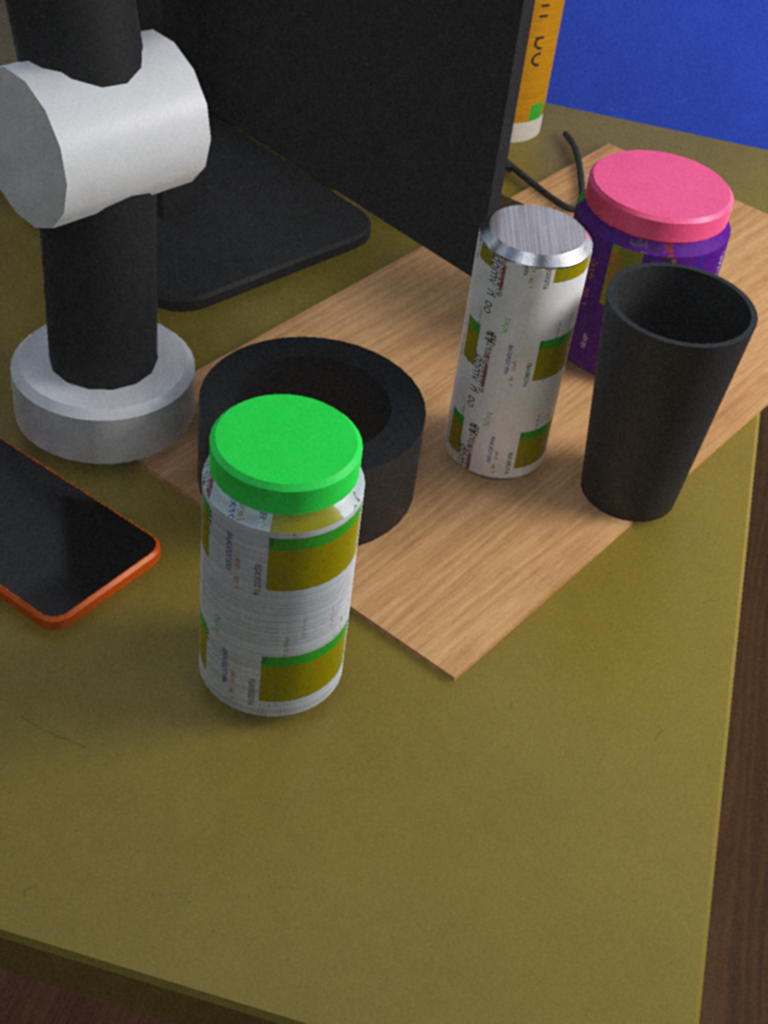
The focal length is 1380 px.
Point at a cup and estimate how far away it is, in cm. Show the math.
Position in the image: (659, 383)
Edges: (591, 502), (698, 269)
Size in pixels = √((698 − 591)² + (502 − 269)²) = 256 px
Real size ≈ 12.7 cm
Distance = focal length × real size ÷ size in pixels = 1380 × 12.7 ÷ 256 = 68.5 cm
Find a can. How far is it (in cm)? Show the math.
Position in the image: (515, 339)
Edges: (495, 479), (541, 206)
Size in pixels = √((541 − 495)² + (479 − 206)²) = 277 px
Real size ≈ 13.9 cm
Distance = focal length × real size ÷ size in pixels = 1380 × 13.9 ÷ 277 = 69.2 cm
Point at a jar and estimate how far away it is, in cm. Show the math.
Position in the image: (278, 552)
Edges: (201, 553), (355, 557)
Size in pixels = √((355 − 201)² + (557 − 553)²) = 154 px
Real size ≈ 6.0 cm
Distance = focal length × real size ÷ size in pixels = 1380 × 6.0 ÷ 154 = 53.8 cm
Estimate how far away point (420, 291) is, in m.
0.837
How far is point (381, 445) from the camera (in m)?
0.646
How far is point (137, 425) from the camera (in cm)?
67.4
